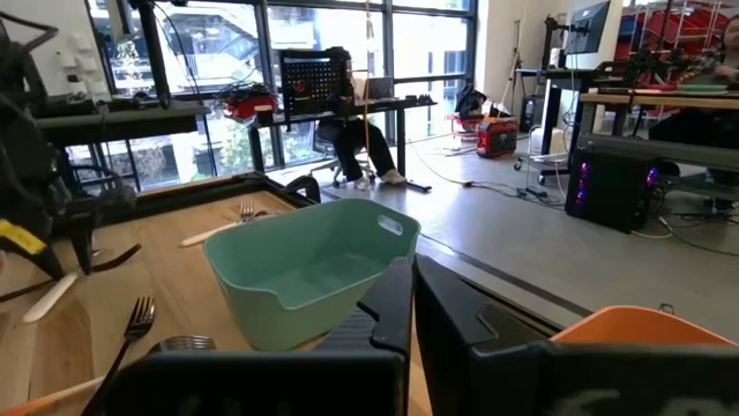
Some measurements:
the black fork z distance from camera - 398 millimetres
lateral correction for the black fork - Left
Gripper-view vertical move to the black fork - Down
